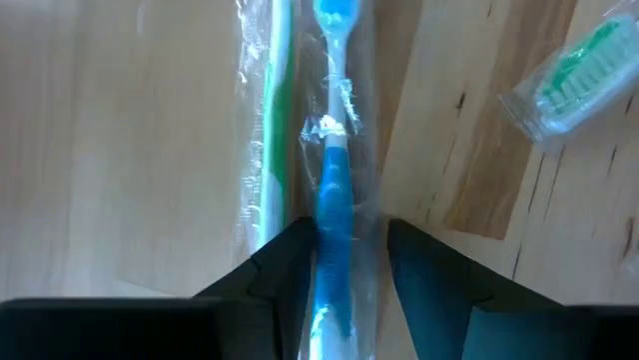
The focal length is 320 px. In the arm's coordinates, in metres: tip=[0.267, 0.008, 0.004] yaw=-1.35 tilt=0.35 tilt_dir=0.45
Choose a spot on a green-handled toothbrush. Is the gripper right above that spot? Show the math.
Green-handled toothbrush: at (275, 120)
Where the gripper would land: (351, 239)
Error right in the picture ≈ -0.023 m
Error up in the picture ≈ 0.038 m
Picture right, in the arm's axes = (cos(yaw), sin(yaw)) = (cos(-1.35), sin(-1.35)) = (0.219, -0.976)
Picture up, in the arm's axes = (-sin(yaw), cos(yaw)) = (0.976, 0.219)
Move = error right × picture right + error up × picture up = -0.023 × (0.219, -0.976) + 0.038 × (0.976, 0.219) = (0.032, 0.031) m
New position = tip + move = (0.267, 0.008) + (0.032, 0.031) = (0.299, 0.039) m
Distance to move = √(0.032² + 0.031²) = 0.045 m
Lined up (within 0.02 m)? 0.045 ≥ 0.02, so no
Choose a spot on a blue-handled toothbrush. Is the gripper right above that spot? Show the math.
Blue-handled toothbrush: at (334, 190)
Where the gripper would land: (351, 239)
Error right in the picture ≈ -0.005 m
Error up in the picture ≈ 0.017 m
Picture right, in the arm's axes = (cos(yaw), sin(yaw)) = (cos(-1.35), sin(-1.35)) = (0.219, -0.976)
Picture up, in the arm's axes = (-sin(yaw), cos(yaw)) = (0.976, 0.219)
Move = error right × picture right + error up × picture up = -0.005 × (0.219, -0.976) + 0.017 × (0.976, 0.219) = (0.015, 0.009) m
New position = tip + move = (0.267, 0.008) + (0.015, 0.009) = (0.282, 0.017) m
Distance to move = √(0.015² + 0.009²) = 0.017 m
Lined up (within 0.02 m)? 0.017 < 0.02, so yes
